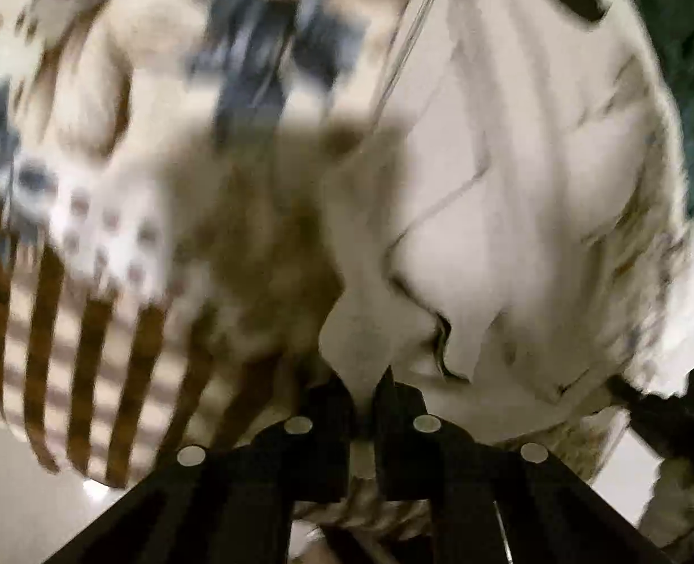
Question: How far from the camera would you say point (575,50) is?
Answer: ~0.164 m

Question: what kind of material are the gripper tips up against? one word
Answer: Fabric

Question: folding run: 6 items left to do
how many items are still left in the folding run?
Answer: 6 items

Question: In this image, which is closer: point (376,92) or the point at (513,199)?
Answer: point (376,92)

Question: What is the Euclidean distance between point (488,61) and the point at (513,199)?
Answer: ~0.075 m

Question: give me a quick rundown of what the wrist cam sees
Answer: A blurry close-up of a rounded pile of fabric, with a plain off-white cloth on the right and patterned material on the left, including brown and cream checks and some blue shapes. Black gripper fingers come in from the bottom, and there's something dark green in the top right corner.

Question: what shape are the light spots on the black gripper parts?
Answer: They're round, like small discs.

